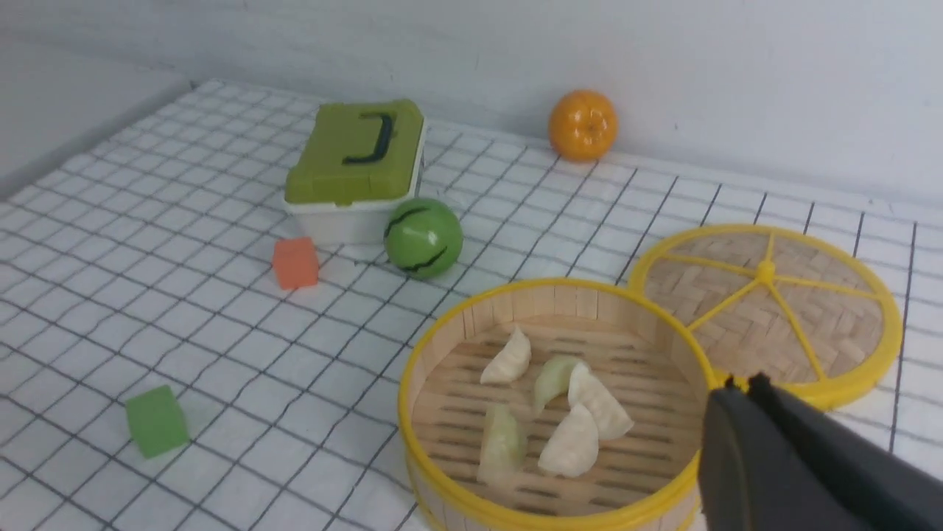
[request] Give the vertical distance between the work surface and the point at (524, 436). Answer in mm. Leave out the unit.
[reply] 28
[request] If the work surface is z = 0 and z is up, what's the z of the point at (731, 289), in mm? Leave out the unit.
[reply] 36
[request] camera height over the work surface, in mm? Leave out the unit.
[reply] 434
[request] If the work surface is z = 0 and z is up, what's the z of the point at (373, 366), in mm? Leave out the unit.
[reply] 0
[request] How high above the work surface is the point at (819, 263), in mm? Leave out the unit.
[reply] 31
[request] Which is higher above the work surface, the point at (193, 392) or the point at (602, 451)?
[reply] point at (602, 451)
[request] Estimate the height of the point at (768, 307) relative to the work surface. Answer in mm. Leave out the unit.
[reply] 37
